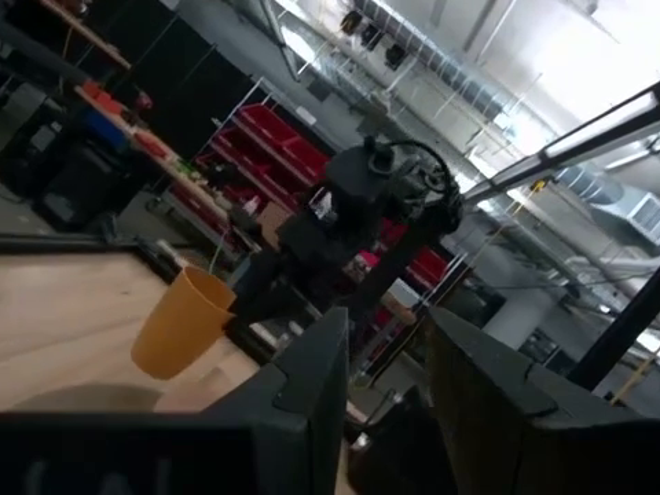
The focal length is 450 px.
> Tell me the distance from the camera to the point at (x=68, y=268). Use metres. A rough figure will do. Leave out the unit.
0.6
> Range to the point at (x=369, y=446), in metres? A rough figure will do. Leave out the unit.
0.7
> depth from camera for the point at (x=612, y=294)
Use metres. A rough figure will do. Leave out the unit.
4.8
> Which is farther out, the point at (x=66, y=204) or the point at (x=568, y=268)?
point at (x=568, y=268)
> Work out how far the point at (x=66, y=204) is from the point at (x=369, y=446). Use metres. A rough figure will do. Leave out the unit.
2.9
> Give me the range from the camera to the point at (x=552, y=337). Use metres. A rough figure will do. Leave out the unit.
5.2
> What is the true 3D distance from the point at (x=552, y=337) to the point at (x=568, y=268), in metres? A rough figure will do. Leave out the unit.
0.9
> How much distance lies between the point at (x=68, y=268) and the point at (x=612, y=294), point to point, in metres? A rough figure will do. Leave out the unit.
5.6
